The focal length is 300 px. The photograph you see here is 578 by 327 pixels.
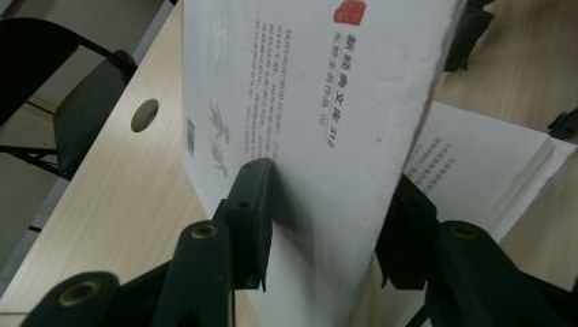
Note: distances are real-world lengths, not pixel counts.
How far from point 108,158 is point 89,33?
1.425 meters

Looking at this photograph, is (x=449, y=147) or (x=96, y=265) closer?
(x=449, y=147)

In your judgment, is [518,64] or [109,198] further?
[109,198]

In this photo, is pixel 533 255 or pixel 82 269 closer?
pixel 533 255

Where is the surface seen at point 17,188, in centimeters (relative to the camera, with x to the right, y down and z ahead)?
(-123.9, 11.4, 133.6)

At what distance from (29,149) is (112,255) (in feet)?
3.265

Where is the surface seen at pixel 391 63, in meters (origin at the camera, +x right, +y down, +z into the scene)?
(0.022, -0.022, 0.063)

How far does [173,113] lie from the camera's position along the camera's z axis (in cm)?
35.1

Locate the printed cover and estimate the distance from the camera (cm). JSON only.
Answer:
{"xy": [307, 102], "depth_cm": 8.8}

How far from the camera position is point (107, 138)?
403 mm

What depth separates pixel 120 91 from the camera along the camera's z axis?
0.918 meters

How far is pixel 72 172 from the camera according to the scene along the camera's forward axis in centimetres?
91.2

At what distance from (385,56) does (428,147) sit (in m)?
0.143

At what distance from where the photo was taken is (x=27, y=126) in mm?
1292

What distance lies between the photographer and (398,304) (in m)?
0.165

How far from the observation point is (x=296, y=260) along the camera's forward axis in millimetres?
100

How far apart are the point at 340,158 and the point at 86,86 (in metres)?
1.280

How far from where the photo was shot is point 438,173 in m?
0.181
